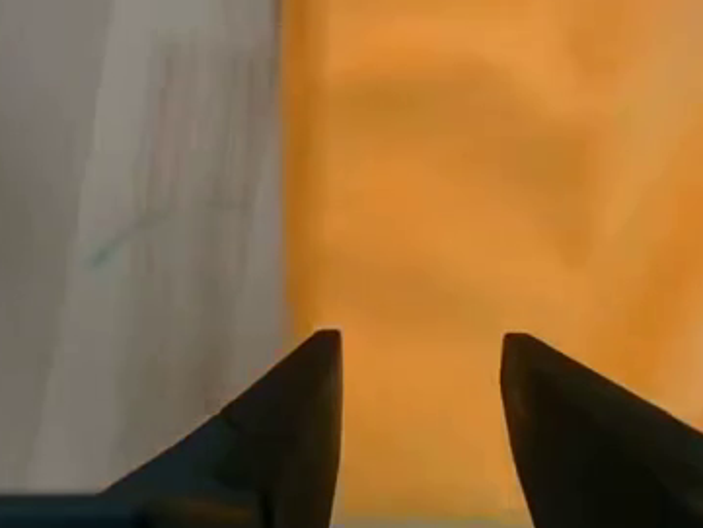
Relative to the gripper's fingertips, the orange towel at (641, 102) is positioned 7.4 centimetres right, 2.9 centimetres up and 11.0 centimetres forward.
